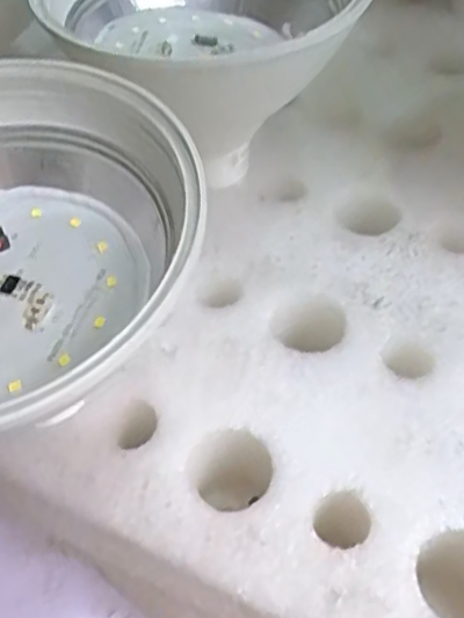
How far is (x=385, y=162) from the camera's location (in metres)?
0.295

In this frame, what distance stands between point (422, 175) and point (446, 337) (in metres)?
0.084

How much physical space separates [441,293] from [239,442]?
3.54 inches

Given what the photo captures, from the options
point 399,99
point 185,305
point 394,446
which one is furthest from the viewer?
point 399,99

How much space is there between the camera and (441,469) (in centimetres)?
20.5

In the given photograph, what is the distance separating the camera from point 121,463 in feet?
0.690

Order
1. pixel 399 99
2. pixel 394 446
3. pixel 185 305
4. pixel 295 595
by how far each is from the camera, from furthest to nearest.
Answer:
pixel 399 99 → pixel 185 305 → pixel 394 446 → pixel 295 595

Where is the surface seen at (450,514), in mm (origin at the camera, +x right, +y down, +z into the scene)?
(60, 56, 197)

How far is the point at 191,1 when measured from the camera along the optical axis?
0.271 m

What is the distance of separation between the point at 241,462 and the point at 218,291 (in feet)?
0.224

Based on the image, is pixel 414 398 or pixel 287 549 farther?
pixel 414 398

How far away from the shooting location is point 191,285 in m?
0.254

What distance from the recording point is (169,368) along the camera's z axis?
23.2 centimetres

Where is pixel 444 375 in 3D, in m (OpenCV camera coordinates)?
(0.068, 0.021, 0.226)

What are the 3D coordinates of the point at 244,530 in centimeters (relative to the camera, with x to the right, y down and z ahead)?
(0.3, 6.1, 19.6)

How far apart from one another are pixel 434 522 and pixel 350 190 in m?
0.138

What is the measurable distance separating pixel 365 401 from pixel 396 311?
1.47 inches

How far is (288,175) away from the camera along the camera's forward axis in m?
0.290

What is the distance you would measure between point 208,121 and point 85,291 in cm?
8.2

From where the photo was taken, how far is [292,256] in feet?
0.856

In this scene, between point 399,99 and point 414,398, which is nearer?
point 414,398

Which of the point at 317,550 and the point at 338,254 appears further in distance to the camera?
the point at 338,254

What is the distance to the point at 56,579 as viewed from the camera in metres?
0.265
